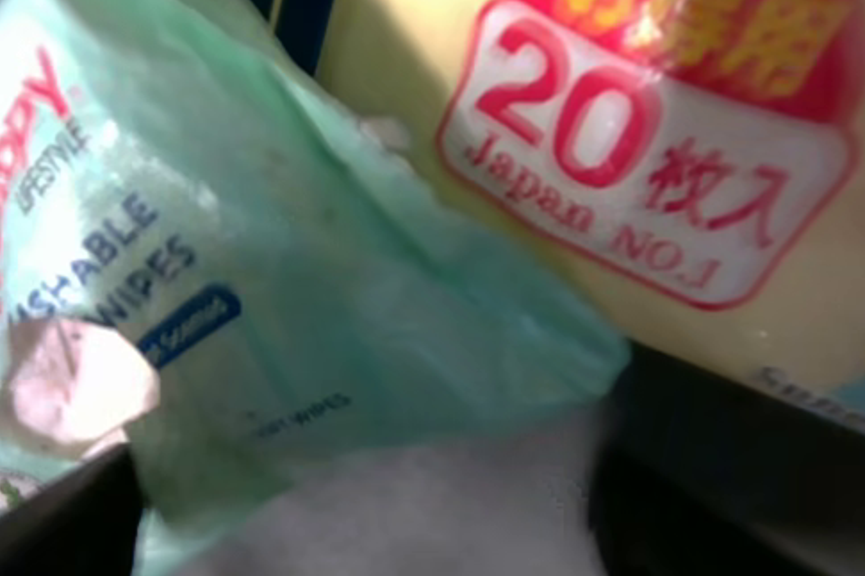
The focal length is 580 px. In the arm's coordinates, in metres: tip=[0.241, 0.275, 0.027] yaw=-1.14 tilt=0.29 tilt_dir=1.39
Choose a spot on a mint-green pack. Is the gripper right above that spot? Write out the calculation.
Mint-green pack: at (148, 191)
Spot straight below the gripper: (371, 447)
Error right in the image ≈ -0.017 m
Error up in the image ≈ 0.050 m
Image right, in the arm's axes = (cos(yaw), sin(yaw)) = (cos(-1.14), sin(-1.14)) = (0.418, -0.909)
Image up, in the arm's axes = (-sin(yaw), cos(yaw)) = (0.909, 0.418)
Move = error right × image right + error up × image up = -0.017 × (0.418, -0.909) + 0.050 × (0.909, 0.418) = (0.038, 0.036) m
New position = tip + move = (0.241, 0.275) + (0.038, 0.036) = (0.279, 0.311) m
Length of the move = √(0.038² + 0.036²) = 0.052 m
Lined up (within 0.02 m)? 0.052 ≥ 0.02, so no
